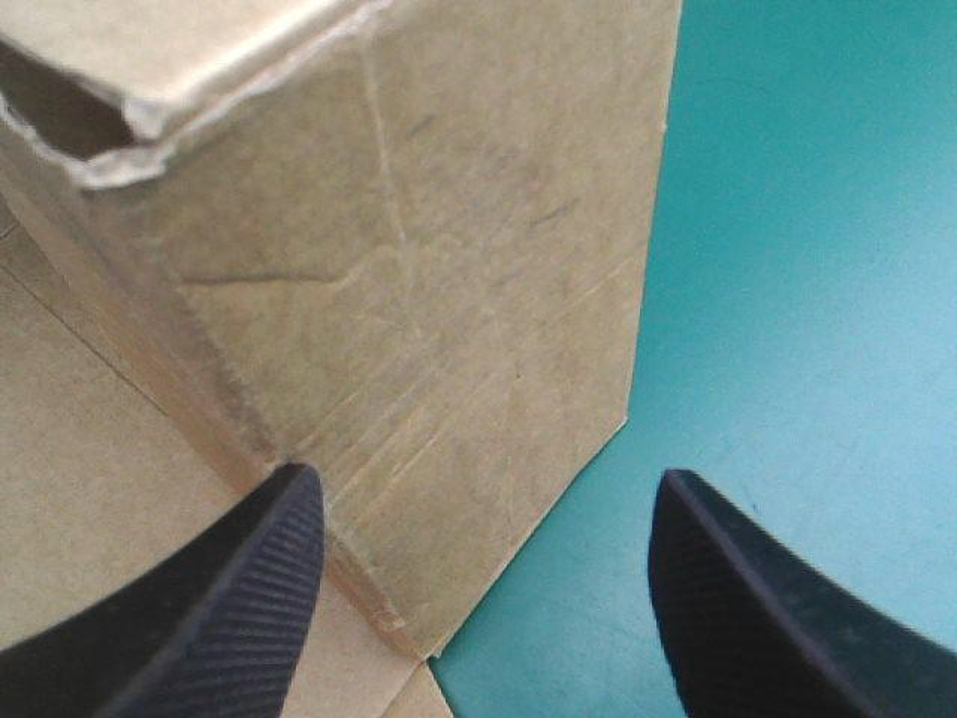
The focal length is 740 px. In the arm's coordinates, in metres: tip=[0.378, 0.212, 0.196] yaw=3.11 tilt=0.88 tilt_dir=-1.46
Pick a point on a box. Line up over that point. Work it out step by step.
Box: pixel (347, 225)
Spot straight below the gripper: (541, 619)
Gap right in the picture: about -0.012 m
Gap up in the picture: about 0.027 m
Picture right, in the arm's axes = (cos(yaw), sin(yaw)) = (cos(3.11), sin(3.11)) = (-1.000, 0.032)
Picture up, in the arm's axes = (-sin(yaw), cos(yaw)) = (-0.032, -1.000)
Move = gap right * picture right + gap up * picture up = -0.012 * (-1.000, 0.032) + 0.027 * (-0.032, -1.000) = (0.011, -0.027) m
Goal = tip + move = (0.378, 0.212) + (0.011, -0.027) = (0.389, 0.185) m
Length of the move = sqrt(0.011^2 + (-0.027)^2) = 0.029 m
Lined up already (within 0.02 m)? 0.029 >= 0.02, so no
